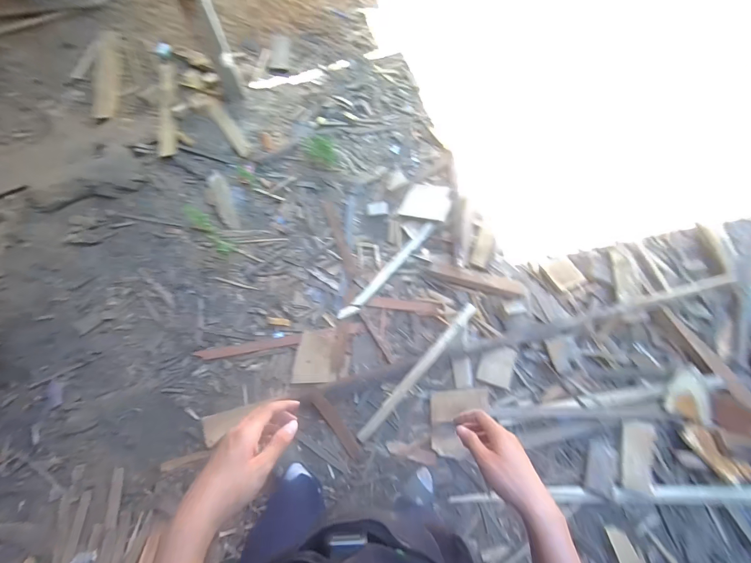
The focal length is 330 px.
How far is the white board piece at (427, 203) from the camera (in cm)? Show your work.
Opposite edges: (399, 205), (451, 205)
Real size ≈ 27.5 cm
Size in pixels = 451 − 399 = 52 px
Distance = focal length × real size ÷ size in pixels = 330 × 27.5 ÷ 52 = 174.5 cm
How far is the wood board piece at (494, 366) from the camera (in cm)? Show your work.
Opposite edges: (507, 347), (497, 388)
Real size ≈ 18.0 cm
Size in pixels = √((507 − 497)² + (388 − 347)²) = 42 px
Distance = focal length × real size ÷ size in pixels = 330 × 18.0 ÷ 42 = 141.4 cm
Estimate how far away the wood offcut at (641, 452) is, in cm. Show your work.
Opposite edges: (640, 421), (635, 490)
Real size ≈ 27.7 cm
Size in pixels = √((640 − 635)² + (490 − 421)²) = 69 px
Distance = focal length × real size ÷ size in pixels = 330 × 27.7 ÷ 69 = 132.5 cm
